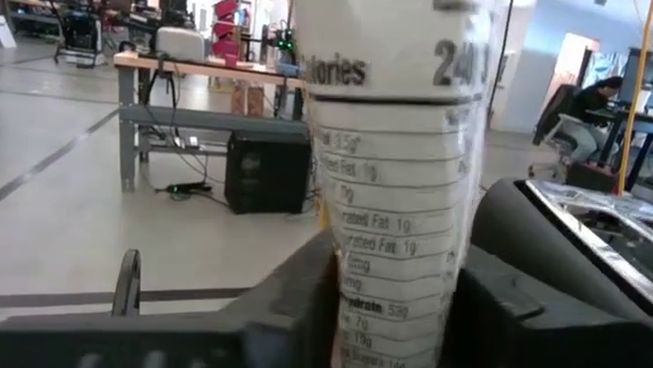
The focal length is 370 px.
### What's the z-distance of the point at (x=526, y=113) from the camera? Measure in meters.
Roughly 5.026 meters.

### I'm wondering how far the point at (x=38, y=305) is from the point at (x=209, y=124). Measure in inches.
Roughly 53.4 inches.

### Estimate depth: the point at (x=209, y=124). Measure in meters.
Roughly 2.480 meters.

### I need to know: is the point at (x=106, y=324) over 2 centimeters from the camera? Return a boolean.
True

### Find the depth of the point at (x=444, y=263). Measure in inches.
Roughly 2.7 inches.

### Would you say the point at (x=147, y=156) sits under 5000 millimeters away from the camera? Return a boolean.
True

